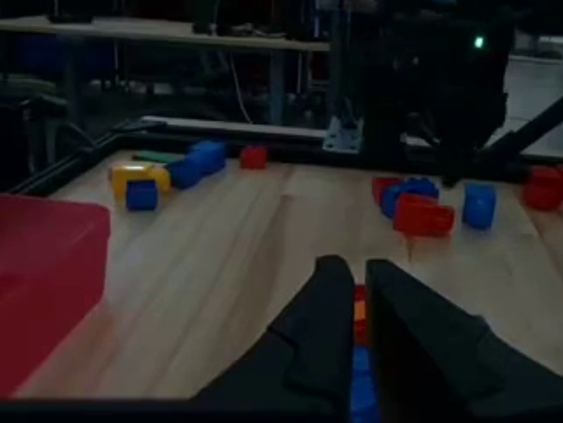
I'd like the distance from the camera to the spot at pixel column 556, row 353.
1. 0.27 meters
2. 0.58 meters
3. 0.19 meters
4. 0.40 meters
4
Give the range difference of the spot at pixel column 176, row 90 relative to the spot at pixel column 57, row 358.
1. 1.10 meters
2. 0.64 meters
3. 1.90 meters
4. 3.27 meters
4
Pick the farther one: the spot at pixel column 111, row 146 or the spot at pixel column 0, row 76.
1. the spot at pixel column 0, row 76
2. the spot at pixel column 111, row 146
1
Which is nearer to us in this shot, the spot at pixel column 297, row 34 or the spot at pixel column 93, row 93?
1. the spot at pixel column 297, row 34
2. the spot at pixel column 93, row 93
1
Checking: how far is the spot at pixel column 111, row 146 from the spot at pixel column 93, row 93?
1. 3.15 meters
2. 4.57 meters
1
